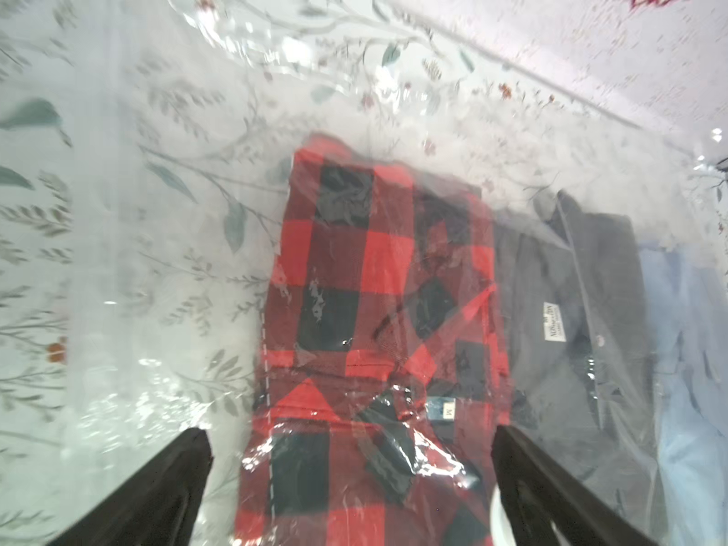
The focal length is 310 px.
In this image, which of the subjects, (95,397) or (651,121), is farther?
(651,121)

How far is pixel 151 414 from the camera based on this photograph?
16.7 cm

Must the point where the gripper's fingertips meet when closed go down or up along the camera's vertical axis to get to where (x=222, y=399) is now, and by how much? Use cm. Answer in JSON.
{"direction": "down", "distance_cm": 2.1}

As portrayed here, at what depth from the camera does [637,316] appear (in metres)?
0.331

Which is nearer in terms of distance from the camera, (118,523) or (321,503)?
(118,523)

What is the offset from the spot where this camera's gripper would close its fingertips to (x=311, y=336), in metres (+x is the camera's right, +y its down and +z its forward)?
(-0.032, -0.012, 0.098)

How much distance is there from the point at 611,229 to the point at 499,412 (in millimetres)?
253

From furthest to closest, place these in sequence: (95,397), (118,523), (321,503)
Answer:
(321,503), (95,397), (118,523)

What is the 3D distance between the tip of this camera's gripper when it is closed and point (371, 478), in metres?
0.122

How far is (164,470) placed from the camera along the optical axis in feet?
0.213

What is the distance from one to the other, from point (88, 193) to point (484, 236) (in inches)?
11.31

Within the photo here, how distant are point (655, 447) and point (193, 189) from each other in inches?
18.05

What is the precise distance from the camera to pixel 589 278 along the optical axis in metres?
0.317

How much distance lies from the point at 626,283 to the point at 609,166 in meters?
0.138

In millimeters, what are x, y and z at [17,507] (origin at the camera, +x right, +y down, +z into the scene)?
(-165, 105, 142)

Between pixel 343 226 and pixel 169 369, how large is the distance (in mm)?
134

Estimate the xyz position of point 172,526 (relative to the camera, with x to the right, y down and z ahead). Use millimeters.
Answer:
(-40, 50, 64)

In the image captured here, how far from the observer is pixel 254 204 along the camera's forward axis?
8.29 inches

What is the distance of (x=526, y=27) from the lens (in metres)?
0.355

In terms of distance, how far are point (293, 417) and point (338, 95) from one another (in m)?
0.233

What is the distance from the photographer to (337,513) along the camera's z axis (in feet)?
0.602

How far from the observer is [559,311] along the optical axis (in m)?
0.292

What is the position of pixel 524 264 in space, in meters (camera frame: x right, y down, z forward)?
(0.150, -0.007, 0.289)

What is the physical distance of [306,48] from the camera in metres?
0.252

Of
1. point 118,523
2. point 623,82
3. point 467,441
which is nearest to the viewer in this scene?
point 118,523

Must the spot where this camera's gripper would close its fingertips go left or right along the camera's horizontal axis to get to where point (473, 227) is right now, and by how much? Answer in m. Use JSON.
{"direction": "right", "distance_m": 0.098}

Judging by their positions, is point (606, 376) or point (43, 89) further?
point (606, 376)
